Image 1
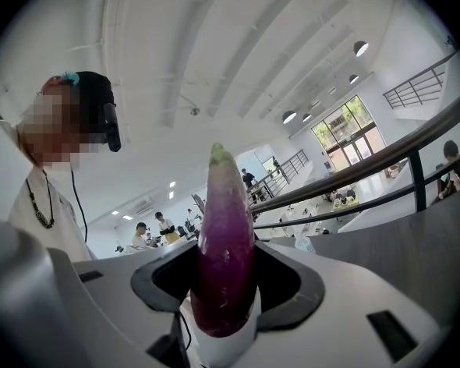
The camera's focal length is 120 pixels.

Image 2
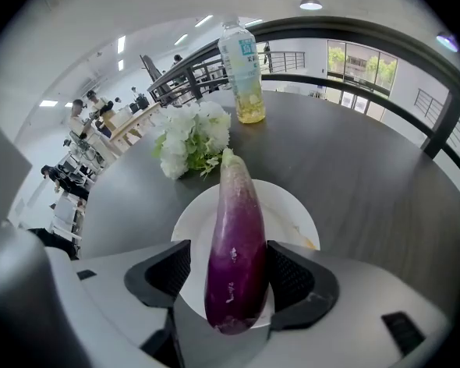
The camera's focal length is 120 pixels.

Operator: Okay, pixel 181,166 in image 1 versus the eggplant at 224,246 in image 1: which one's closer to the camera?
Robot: The eggplant at 224,246 in image 1
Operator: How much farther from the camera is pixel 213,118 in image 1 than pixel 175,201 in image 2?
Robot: 3.42 meters
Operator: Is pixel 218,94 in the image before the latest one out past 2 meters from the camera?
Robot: Yes
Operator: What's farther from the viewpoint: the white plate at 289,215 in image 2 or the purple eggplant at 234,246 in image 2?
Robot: The white plate
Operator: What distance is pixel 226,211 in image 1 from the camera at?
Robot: Approximately 0.09 meters
